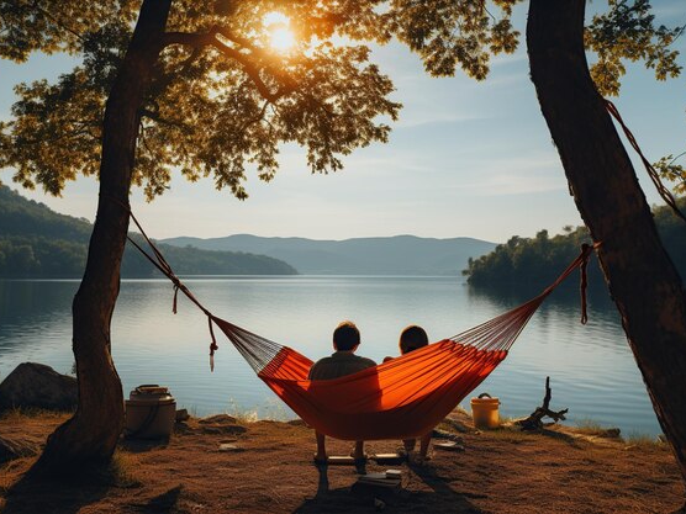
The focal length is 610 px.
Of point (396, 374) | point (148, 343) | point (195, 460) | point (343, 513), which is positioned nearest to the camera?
point (343, 513)

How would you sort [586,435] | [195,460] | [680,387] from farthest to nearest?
[586,435]
[195,460]
[680,387]

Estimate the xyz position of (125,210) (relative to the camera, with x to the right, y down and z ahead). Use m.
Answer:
(-2.02, -0.44, 5.63)

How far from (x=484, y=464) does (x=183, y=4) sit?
7189 millimetres

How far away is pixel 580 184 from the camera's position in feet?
12.9

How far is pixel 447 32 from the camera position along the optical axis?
758 centimetres

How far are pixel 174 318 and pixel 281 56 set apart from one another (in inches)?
1577

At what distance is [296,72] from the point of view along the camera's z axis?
7.84 meters

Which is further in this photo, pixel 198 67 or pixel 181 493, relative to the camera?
pixel 198 67

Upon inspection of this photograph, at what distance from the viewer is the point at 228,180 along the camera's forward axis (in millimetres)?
8977

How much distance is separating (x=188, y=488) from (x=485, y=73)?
5996 mm

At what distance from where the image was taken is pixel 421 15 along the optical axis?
7.40 metres

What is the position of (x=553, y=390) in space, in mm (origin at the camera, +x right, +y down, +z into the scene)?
(7131, 4522, 20931)

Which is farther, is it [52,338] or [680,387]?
[52,338]

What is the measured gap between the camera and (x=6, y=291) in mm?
68338

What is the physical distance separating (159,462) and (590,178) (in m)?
4.63

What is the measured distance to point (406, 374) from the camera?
5.15m

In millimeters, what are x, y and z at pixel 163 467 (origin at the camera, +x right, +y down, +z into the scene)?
(-1678, 1971, 5672)

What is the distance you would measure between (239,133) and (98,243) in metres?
3.77

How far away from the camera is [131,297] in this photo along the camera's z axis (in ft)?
225

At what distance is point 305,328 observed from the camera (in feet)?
136

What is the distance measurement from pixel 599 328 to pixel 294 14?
35935mm

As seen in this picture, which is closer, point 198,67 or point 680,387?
point 680,387
